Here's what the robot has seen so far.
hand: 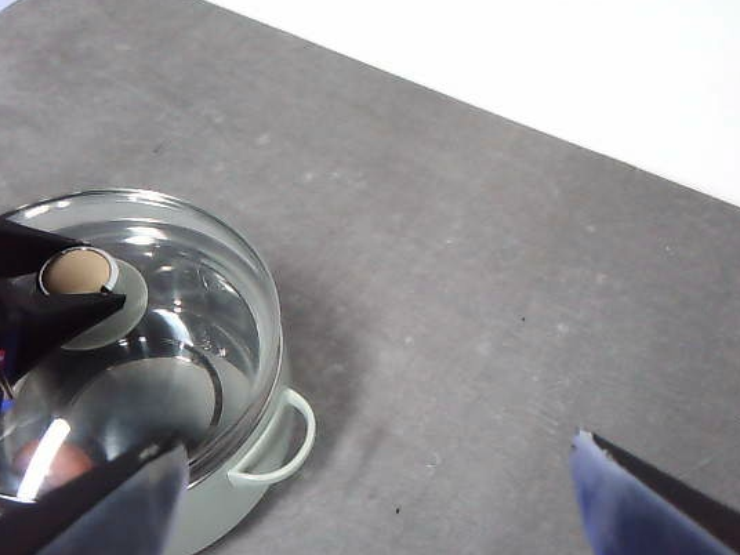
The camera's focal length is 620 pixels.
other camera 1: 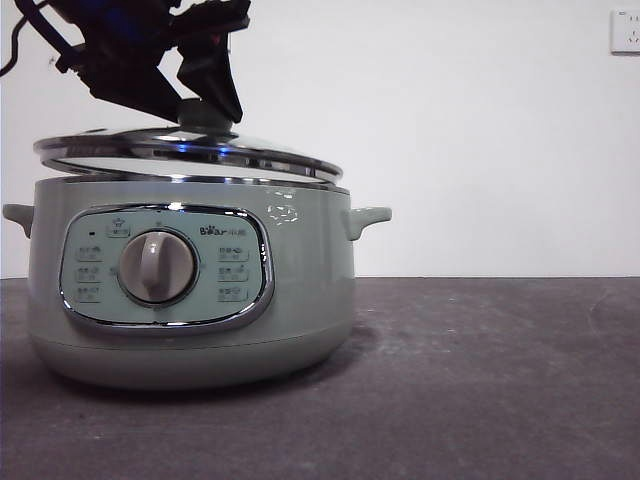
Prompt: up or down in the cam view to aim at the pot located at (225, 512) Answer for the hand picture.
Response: down

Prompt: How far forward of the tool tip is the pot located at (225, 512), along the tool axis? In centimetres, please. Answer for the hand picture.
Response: around 24.3 cm

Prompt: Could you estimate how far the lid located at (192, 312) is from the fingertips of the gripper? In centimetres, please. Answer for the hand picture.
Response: around 42.0 cm

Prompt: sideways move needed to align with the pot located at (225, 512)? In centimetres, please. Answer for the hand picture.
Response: 10.8 cm left

